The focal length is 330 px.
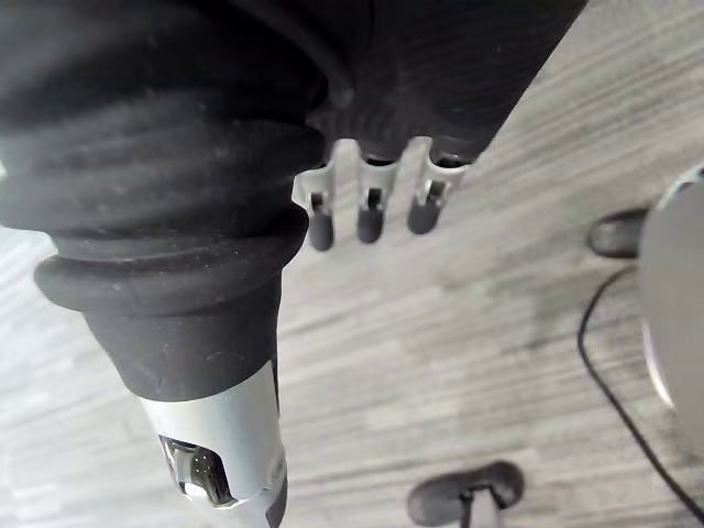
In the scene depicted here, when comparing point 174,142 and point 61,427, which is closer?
point 174,142

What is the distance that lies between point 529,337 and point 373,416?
275mm

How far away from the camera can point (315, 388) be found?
1.931 feet

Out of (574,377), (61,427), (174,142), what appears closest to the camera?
(174,142)

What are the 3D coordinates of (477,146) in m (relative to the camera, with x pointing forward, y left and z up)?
(0.110, -0.044, 0.043)

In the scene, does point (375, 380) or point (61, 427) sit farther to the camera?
point (61, 427)

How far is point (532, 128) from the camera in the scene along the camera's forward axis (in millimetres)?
505

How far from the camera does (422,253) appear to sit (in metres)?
0.546

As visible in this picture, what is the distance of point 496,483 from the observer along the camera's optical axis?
496 millimetres

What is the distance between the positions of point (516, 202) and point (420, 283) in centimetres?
18.8

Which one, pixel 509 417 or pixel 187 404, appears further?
pixel 509 417

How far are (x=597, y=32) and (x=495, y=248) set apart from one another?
1.136ft

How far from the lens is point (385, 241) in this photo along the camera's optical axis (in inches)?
22.28

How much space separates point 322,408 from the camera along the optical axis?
1.909 feet

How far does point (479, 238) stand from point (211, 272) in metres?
0.527

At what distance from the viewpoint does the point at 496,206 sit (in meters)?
0.516

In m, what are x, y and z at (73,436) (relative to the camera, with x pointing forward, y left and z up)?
(0.781, 0.645, -0.378)

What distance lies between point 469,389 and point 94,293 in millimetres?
545

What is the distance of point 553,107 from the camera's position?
19.56 inches

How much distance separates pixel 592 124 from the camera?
480 mm

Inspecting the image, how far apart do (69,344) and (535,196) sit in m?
1.038

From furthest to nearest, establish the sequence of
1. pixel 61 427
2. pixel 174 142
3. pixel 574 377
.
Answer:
1. pixel 61 427
2. pixel 574 377
3. pixel 174 142

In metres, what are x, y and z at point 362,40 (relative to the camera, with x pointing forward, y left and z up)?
(0.061, -0.003, 0.043)
